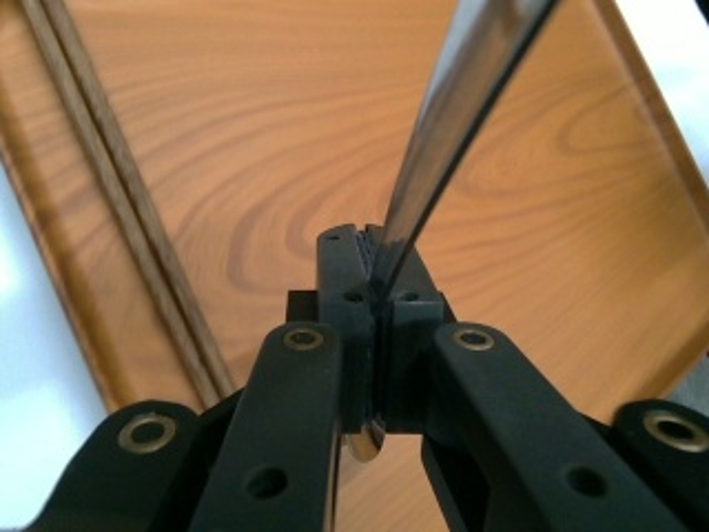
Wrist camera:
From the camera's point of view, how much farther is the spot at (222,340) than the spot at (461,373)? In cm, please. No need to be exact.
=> 9
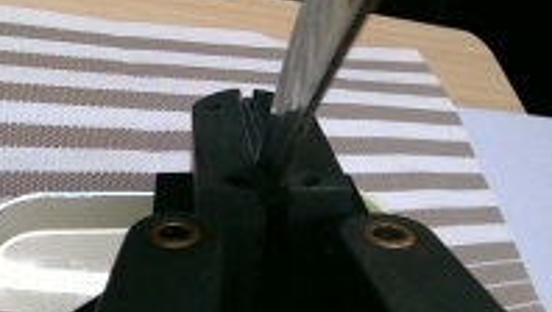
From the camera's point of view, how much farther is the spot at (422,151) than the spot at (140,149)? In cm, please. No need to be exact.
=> 11
